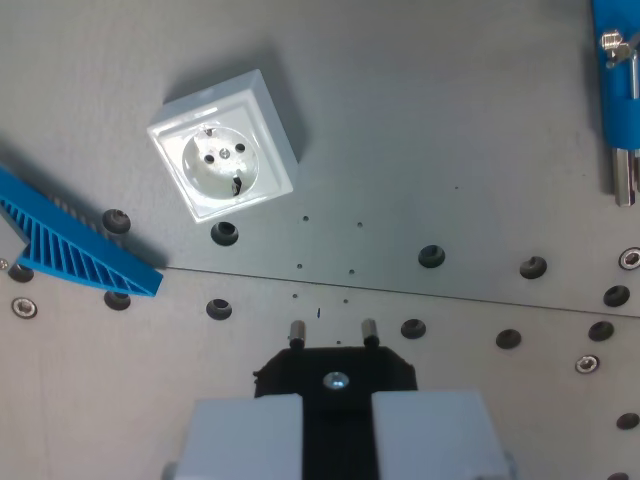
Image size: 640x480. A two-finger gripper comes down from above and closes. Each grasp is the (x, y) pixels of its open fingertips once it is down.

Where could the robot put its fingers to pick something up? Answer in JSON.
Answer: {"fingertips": [[163, 167], [296, 118]]}

